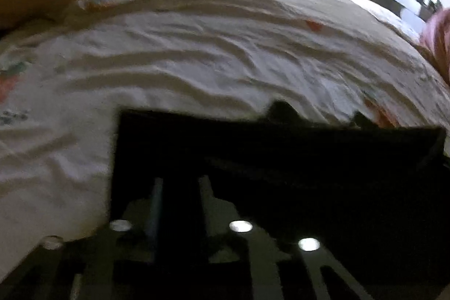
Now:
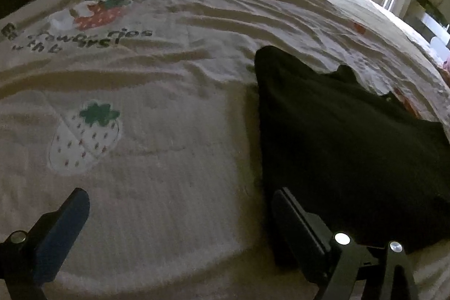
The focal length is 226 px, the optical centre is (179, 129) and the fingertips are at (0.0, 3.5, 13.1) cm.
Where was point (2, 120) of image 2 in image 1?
out of view
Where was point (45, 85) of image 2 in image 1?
out of view
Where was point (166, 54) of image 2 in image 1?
[29, 149]
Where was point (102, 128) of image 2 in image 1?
out of view
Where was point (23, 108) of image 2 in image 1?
out of view
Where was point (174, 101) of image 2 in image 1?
[29, 215]
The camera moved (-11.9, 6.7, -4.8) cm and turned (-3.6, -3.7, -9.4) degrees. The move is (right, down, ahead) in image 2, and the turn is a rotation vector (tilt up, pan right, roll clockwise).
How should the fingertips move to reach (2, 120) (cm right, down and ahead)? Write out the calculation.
Same point in image 1: out of view, so can't triangulate
Depth by eye: about 17.3 cm
Right of the camera: about -17.6 cm
Down from the camera: about -0.9 cm
From the fingertips = (right, down, depth) - fingertips = (-17.6, -0.9, 17.3) - (0.0, 3.5, 13.1) = (-17.6, -4.4, 4.2) cm
Between the fingers? no
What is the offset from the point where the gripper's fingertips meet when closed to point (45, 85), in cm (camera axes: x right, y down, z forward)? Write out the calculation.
Same point in image 1: out of view, so can't triangulate
Depth by eye: about 20.4 cm
Right of the camera: about -14.1 cm
Down from the camera: about -4.7 cm
From the fingertips = (right, down, depth) - fingertips = (-14.1, -4.7, 20.4) - (0.0, 3.5, 13.1) = (-14.1, -8.2, 7.3) cm
Between the fingers? no
